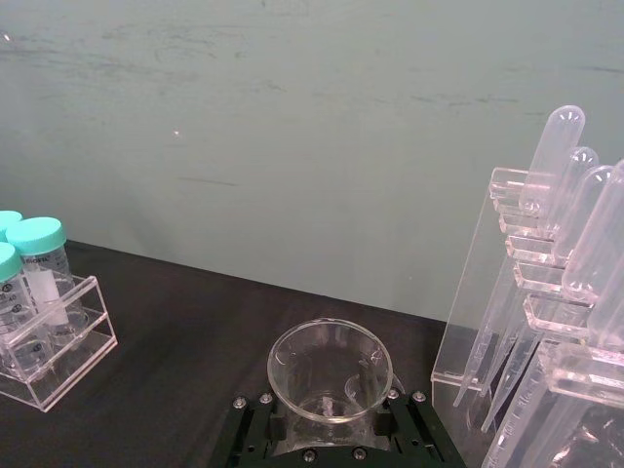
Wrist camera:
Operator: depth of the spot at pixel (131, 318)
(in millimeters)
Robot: about 370 mm
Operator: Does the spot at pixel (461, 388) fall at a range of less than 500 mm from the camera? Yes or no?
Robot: yes
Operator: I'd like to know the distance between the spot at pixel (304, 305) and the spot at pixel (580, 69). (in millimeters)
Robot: about 430 mm
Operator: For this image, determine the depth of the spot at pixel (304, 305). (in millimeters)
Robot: about 395 mm
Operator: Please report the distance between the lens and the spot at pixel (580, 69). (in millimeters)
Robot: about 455 mm
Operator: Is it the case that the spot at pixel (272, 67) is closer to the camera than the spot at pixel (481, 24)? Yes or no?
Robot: no
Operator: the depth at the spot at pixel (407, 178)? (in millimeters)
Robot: about 591 mm
